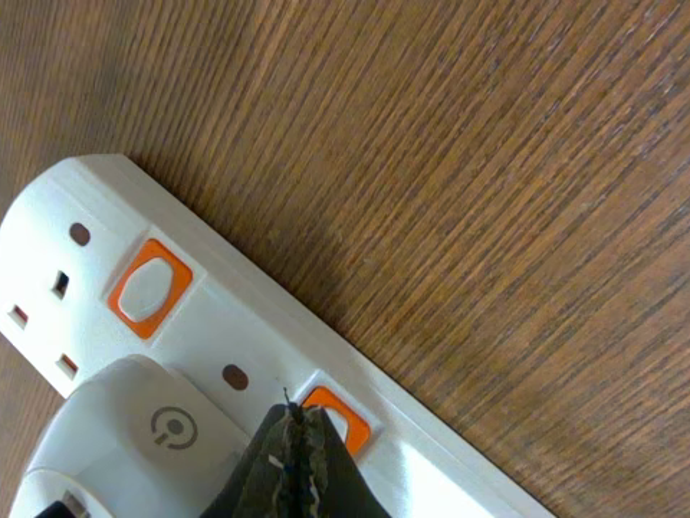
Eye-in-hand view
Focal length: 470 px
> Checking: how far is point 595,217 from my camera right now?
97 millimetres
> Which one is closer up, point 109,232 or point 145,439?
point 145,439
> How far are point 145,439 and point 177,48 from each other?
97 millimetres
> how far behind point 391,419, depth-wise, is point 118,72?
23 millimetres
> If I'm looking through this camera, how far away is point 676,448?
102 millimetres
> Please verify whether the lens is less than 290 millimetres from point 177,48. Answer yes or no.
yes
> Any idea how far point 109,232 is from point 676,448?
134 millimetres
